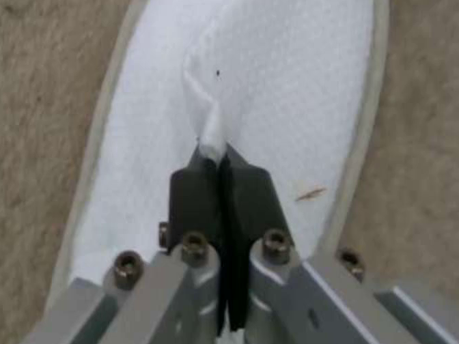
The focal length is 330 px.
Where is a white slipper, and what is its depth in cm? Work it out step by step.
Location: (252, 41)
Edge pixels: (103, 85), (365, 152)
Span in the image = sqrt((365 - 103)^2 + (152 - 85)^2) = 270 px
Actual span: about 12.0 cm
Depth = focal length * actual span / span in the image = 330 * 12.0 / 270 = 14.7 cm
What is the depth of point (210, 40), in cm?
14.6
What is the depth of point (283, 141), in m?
0.141
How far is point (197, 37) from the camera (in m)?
0.150
